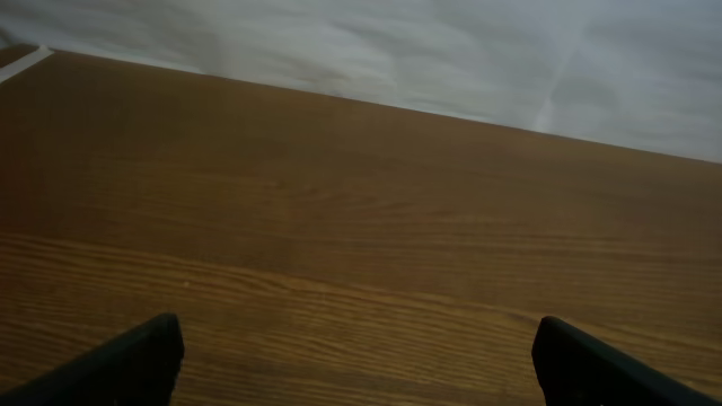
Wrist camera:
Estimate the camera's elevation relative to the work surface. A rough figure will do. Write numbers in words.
Twenty-three centimetres
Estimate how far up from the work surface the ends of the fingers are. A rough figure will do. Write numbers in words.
Fourteen centimetres
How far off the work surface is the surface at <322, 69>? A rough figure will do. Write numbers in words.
Four centimetres
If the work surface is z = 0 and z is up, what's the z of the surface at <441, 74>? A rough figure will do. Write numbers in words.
Six centimetres
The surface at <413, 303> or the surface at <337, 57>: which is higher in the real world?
The surface at <337, 57>
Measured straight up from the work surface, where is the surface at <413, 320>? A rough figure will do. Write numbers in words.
Zero centimetres
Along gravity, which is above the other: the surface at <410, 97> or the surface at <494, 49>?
The surface at <494, 49>
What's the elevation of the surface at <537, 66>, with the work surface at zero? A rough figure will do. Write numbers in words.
Ten centimetres
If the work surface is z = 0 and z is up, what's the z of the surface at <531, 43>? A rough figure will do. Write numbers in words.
Thirteen centimetres
